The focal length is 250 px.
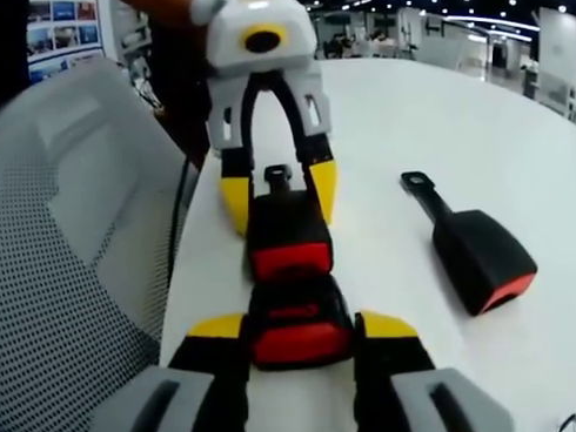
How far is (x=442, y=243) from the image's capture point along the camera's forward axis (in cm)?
14.3

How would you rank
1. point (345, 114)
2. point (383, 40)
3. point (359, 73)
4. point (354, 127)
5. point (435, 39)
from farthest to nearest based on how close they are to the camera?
point (383, 40) → point (435, 39) → point (359, 73) → point (345, 114) → point (354, 127)

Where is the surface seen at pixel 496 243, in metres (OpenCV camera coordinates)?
(0.130, 0.019, 0.113)

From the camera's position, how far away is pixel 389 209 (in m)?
0.197

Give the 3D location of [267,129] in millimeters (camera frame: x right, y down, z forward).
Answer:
(-33, -139, 381)

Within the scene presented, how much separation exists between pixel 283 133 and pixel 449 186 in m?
0.247

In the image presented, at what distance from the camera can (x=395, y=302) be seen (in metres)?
0.132

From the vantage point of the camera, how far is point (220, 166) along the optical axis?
0.986ft

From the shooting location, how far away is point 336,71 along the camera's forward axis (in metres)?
0.862

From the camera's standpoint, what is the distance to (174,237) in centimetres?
20.9

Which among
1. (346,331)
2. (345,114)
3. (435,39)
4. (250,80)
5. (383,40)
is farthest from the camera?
(383,40)

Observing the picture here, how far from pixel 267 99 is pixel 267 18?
49.0cm

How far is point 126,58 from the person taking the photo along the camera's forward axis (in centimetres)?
151.5

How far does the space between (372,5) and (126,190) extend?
6.766m

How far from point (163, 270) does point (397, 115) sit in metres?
0.423

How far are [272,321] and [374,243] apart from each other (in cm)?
9.8

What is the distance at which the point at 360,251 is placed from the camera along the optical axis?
0.167m

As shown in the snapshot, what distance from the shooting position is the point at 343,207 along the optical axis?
207 millimetres

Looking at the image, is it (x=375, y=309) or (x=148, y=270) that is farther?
(x=148, y=270)

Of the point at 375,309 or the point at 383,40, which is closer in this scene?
the point at 375,309

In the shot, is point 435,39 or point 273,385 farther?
point 435,39

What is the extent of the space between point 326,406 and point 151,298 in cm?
14.5

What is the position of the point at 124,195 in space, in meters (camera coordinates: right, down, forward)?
(-0.141, -0.016, 0.179)
